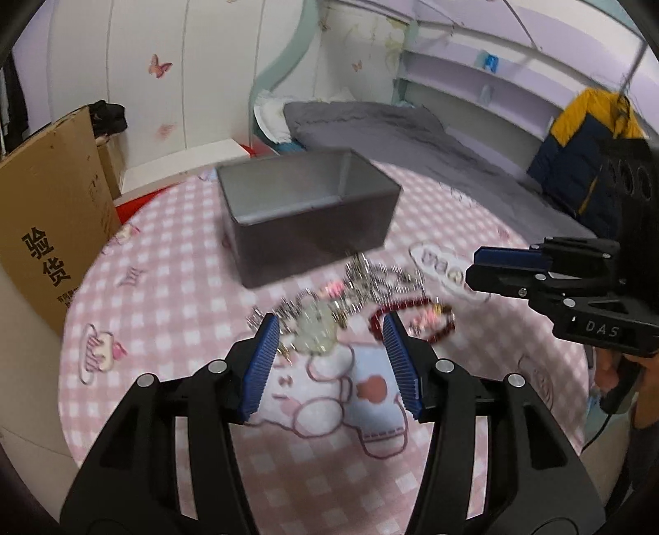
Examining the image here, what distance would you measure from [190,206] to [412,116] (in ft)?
4.966

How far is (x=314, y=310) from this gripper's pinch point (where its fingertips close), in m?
0.059

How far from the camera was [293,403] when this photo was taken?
13.5 centimetres

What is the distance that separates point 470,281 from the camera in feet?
0.455

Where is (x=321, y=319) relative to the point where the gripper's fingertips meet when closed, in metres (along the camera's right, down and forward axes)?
(-0.007, 0.014, 0.052)

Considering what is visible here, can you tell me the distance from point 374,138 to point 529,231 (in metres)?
0.760

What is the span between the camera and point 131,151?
910 millimetres

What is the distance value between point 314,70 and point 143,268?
1.514 m

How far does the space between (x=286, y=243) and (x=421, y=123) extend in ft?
5.077

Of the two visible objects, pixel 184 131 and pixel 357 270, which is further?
pixel 184 131

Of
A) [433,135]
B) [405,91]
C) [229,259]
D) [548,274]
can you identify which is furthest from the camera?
[405,91]

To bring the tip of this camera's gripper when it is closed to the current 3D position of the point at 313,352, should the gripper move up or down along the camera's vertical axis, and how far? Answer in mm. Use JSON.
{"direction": "down", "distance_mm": 32}

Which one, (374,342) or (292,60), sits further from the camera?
(292,60)

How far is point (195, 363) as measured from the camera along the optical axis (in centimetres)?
14.1

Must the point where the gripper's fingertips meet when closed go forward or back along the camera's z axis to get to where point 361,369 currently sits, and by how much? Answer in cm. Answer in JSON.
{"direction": "forward", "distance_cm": 2.7}

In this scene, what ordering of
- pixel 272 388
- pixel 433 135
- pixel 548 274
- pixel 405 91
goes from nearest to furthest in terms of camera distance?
pixel 548 274
pixel 272 388
pixel 433 135
pixel 405 91

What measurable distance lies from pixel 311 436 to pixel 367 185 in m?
0.223

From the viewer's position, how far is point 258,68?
1051 millimetres

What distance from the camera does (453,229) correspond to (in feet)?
0.962

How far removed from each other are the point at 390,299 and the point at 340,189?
14.6 cm

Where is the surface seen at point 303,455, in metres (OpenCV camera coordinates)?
(-0.016, 0.115, 0.111)

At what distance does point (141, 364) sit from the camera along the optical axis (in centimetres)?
12.9

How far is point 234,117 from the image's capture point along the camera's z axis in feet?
3.872

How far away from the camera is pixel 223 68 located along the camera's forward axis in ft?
3.099

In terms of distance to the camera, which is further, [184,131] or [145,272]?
[184,131]

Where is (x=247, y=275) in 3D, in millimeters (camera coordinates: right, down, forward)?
(-62, 17, 182)

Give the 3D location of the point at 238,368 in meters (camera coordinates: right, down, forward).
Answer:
(-0.031, 0.039, 0.076)
